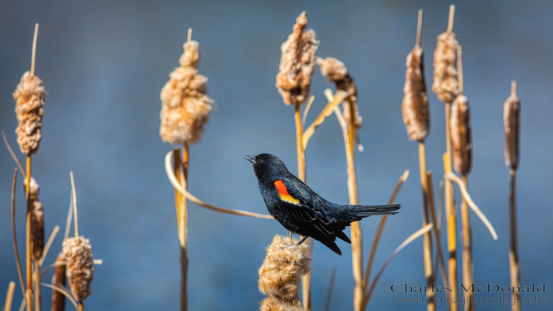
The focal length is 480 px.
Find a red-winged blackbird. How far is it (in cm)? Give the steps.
Pixel: (307, 204)
Endpoints: (244, 158), (396, 213)
Size in the image = sqrt((396 - 244)^2 + (213 - 158)^2) = 162 px
True size ≈ 19.4 cm
Depth = focal length * true size / size in the image = 480 * 19.4 / 162 = 57.5 cm
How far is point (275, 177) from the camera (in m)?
0.589
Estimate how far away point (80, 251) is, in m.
0.816
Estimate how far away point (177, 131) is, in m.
0.837
